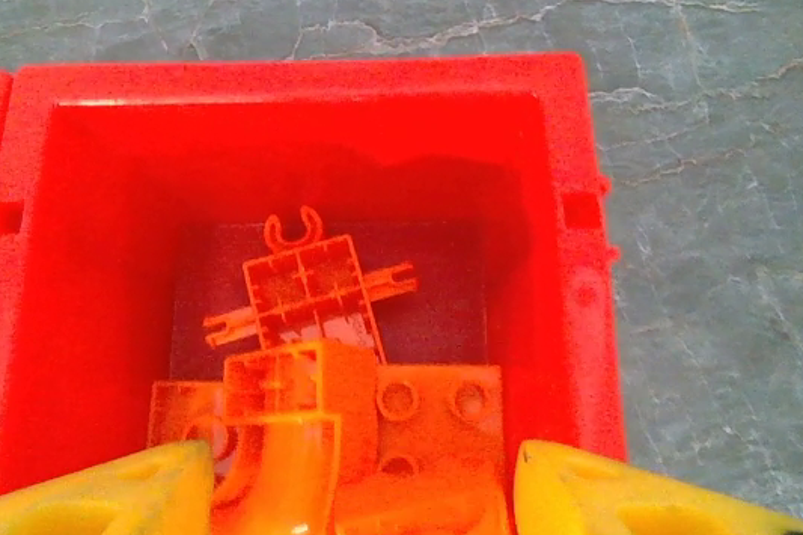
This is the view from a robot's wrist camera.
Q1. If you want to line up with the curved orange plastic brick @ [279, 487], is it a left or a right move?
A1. left

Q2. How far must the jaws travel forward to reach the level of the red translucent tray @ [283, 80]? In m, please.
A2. 0.06

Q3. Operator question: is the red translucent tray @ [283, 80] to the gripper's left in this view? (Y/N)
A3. Y

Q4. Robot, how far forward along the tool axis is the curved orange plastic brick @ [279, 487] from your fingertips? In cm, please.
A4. 2

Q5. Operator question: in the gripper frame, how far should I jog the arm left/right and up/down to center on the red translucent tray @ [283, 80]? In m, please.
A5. 0.02 left, 0.05 up

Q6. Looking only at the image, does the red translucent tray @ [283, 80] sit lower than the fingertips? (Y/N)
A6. N

